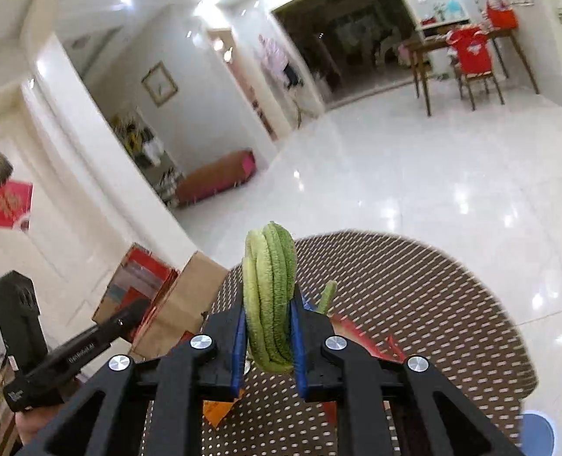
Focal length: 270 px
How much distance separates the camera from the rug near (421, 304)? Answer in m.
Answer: 0.27 m
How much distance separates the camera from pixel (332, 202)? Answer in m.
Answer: 2.02 m
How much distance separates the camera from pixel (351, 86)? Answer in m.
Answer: 4.65 m
